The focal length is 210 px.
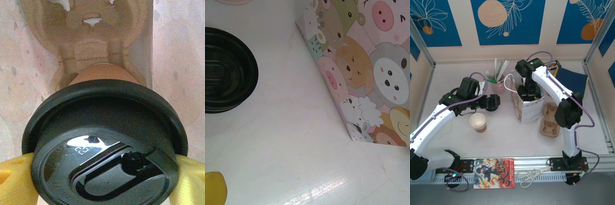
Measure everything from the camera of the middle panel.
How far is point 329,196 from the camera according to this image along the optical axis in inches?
12.46

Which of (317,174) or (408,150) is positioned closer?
(317,174)

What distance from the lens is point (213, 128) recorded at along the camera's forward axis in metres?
0.27

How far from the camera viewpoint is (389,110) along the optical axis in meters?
0.23

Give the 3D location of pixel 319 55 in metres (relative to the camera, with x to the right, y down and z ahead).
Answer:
(0.017, -0.067, 0.300)

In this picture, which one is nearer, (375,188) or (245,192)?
(245,192)

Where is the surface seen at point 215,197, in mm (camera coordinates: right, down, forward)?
(-38, 39, 91)

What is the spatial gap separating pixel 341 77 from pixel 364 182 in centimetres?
18.6

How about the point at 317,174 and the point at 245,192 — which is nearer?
the point at 245,192

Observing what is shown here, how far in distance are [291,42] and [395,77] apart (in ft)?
0.57

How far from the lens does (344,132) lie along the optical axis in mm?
338

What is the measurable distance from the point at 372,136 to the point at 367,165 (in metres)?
0.09

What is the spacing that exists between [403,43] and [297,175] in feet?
0.72

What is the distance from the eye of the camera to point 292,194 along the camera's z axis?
0.29m

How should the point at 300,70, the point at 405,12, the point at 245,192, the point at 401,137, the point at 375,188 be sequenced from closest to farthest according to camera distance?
the point at 405,12 → the point at 401,137 → the point at 245,192 → the point at 300,70 → the point at 375,188

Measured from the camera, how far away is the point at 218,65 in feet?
0.82

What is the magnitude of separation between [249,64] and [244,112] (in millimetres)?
65

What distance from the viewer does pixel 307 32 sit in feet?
0.99

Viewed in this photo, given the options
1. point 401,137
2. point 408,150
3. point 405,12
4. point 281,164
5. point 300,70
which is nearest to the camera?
point 405,12

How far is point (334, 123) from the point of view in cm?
33.3

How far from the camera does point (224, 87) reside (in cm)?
24.8

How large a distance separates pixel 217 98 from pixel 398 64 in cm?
18.5

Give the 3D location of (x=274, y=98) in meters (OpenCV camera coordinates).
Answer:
(-0.045, -0.005, 0.299)
